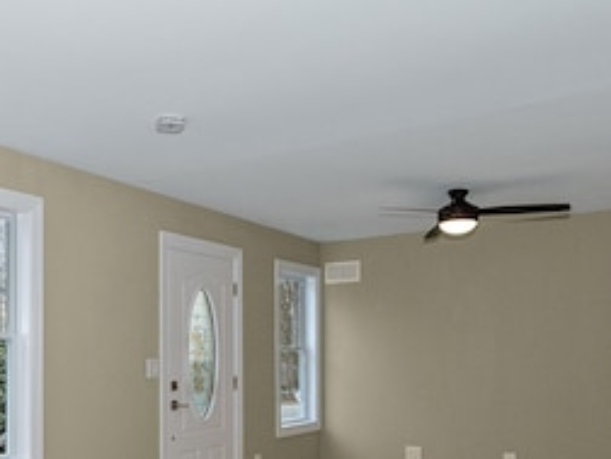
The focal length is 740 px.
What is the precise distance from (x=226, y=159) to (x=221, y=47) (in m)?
1.53

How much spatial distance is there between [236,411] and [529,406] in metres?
2.41

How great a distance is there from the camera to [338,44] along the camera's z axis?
303 cm

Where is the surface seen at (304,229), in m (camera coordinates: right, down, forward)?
(-0.05, 0.02, 6.79)

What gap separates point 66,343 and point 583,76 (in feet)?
9.45

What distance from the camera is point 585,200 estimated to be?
6.12 meters

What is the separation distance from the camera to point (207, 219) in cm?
572

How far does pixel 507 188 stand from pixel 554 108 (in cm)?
172

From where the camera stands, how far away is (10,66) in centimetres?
292

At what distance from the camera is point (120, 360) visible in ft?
15.2

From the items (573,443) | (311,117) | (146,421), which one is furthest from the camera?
(573,443)

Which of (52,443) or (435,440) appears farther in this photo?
(435,440)

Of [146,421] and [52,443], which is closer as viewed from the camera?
[52,443]

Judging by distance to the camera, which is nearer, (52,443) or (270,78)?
(270,78)

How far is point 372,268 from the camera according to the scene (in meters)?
7.19

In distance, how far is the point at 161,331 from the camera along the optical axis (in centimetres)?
505

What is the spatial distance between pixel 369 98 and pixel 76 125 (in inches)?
55.4

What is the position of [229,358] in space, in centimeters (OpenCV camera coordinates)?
(-61, 102, 583)

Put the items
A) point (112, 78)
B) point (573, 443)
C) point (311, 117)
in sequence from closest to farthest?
point (112, 78) → point (311, 117) → point (573, 443)

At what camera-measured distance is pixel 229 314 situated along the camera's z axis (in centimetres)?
588

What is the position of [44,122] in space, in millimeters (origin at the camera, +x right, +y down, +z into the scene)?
(-1296, -540, 3594)

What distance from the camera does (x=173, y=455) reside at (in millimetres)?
5058

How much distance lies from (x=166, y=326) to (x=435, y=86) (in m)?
2.52
